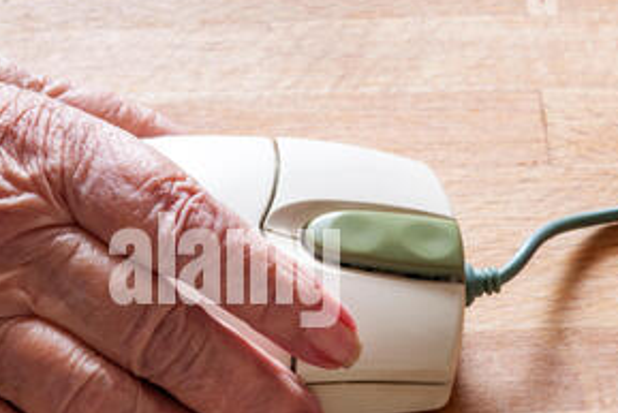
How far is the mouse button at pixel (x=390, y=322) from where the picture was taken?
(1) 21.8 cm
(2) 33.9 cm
2

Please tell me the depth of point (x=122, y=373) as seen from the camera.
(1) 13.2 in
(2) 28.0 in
1

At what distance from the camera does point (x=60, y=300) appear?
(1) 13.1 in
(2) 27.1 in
1

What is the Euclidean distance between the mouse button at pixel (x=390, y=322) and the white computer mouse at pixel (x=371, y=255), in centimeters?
1.5 cm

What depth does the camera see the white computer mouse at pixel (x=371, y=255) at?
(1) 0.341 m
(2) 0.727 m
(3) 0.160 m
1

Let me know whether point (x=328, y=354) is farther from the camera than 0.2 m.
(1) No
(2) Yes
2

